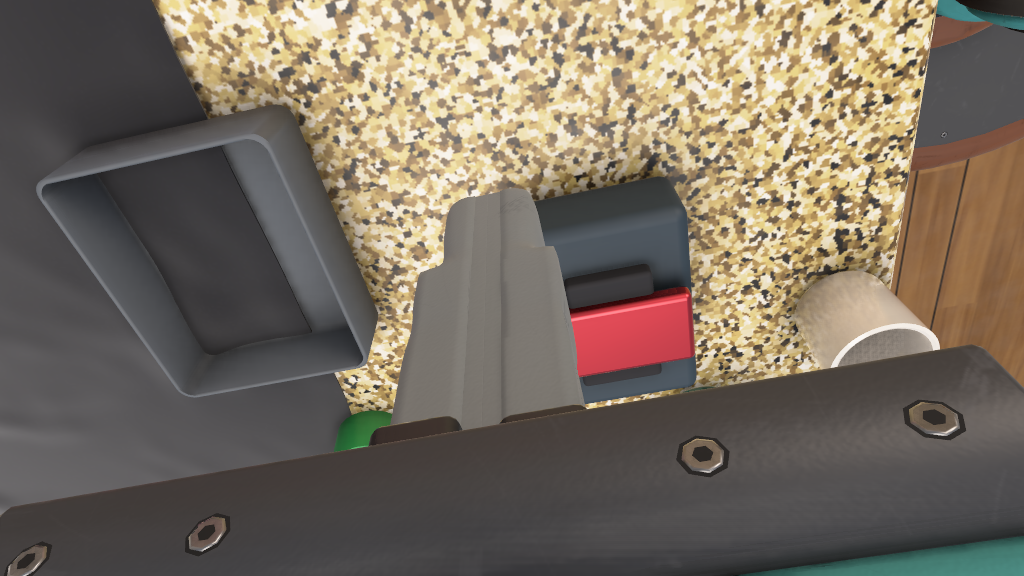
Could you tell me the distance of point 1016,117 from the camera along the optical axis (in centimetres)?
65.6

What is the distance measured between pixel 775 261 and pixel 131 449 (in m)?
0.517

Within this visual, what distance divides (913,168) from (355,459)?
2.606ft

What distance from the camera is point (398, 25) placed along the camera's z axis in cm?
32.8

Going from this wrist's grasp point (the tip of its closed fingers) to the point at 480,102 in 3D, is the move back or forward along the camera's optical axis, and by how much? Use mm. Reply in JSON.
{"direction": "forward", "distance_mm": 200}

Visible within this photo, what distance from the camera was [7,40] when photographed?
0.327 m

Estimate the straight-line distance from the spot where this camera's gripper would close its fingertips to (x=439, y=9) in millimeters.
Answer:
219

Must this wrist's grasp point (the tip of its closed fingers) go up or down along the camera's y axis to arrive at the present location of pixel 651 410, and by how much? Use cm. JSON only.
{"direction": "down", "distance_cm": 2.7}

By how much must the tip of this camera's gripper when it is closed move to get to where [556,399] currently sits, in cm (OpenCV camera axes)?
(1.0, 3.0, -6.6)

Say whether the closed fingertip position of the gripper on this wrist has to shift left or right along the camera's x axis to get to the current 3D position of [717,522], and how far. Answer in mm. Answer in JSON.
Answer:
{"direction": "right", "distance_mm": 21}

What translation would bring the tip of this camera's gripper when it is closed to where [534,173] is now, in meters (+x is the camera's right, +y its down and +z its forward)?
(0.017, -0.055, 0.226)

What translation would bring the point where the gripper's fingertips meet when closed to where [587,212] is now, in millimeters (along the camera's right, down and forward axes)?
(47, -29, 204)

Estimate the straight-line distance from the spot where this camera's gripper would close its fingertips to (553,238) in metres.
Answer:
0.198

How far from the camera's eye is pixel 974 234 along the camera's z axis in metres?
1.253

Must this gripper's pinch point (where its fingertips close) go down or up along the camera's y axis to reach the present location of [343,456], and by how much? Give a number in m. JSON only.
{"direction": "down", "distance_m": 0.033}

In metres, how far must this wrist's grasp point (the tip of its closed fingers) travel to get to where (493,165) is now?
0.230

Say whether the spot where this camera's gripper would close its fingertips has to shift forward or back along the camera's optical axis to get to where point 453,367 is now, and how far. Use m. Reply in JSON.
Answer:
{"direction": "back", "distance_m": 0.056}

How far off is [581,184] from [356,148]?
0.136 metres

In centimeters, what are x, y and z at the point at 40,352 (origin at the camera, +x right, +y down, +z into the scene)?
(-33.8, 4.6, 44.6)

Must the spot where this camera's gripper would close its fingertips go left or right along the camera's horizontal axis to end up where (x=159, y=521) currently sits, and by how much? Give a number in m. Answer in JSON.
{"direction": "left", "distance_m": 0.034}
